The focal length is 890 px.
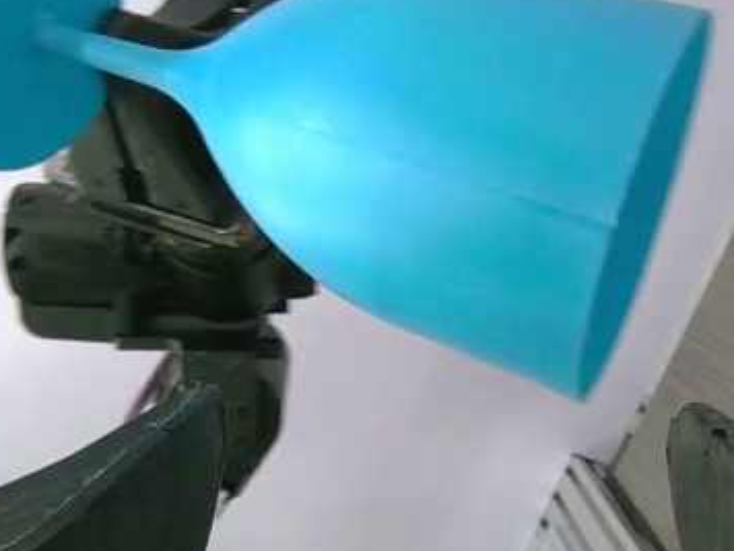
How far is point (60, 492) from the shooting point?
102mm

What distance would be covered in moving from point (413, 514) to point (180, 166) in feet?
2.000

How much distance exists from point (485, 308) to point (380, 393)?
651mm

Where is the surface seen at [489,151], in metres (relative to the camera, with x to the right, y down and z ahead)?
(0.022, -0.022, 0.156)

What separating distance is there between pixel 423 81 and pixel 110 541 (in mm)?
98

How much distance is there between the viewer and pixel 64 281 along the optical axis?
41.8 centimetres

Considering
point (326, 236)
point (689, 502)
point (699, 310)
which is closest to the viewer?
point (689, 502)

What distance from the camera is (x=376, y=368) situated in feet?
2.636

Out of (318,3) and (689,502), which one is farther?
(318,3)

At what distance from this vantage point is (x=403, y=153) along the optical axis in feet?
0.541

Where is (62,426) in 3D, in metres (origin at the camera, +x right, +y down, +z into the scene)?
(-0.262, 0.132, 0.799)

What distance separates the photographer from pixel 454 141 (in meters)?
0.160

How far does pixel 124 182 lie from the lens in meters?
0.322

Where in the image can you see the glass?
[446, 161]

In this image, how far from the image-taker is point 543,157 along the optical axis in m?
0.152

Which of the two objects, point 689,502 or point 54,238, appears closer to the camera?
point 689,502

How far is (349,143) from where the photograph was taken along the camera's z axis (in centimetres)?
17.1

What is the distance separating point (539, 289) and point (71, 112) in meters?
0.161
